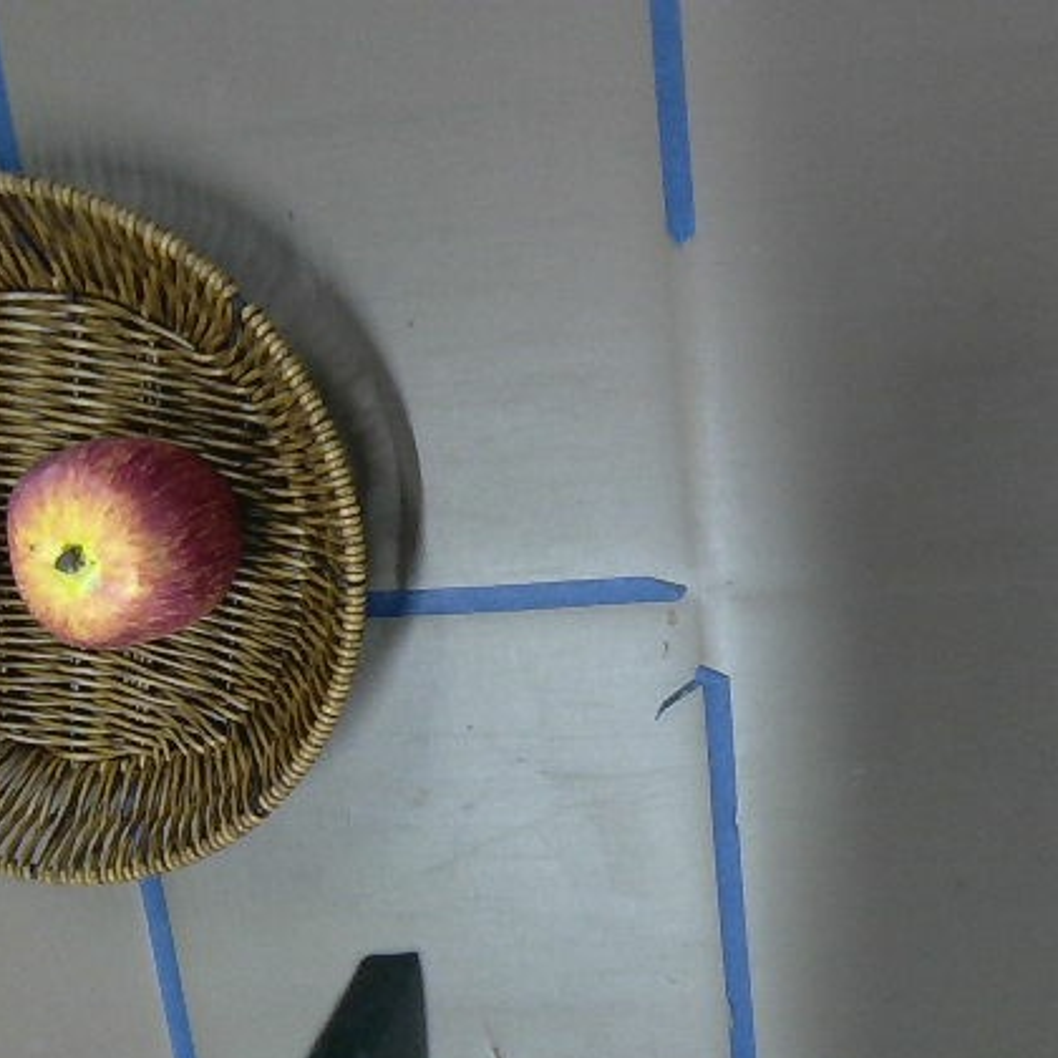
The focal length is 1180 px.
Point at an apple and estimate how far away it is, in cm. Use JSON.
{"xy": [119, 522], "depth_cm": 36.8}
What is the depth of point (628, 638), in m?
0.431
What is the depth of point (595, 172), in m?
0.390
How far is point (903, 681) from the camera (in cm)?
42.4
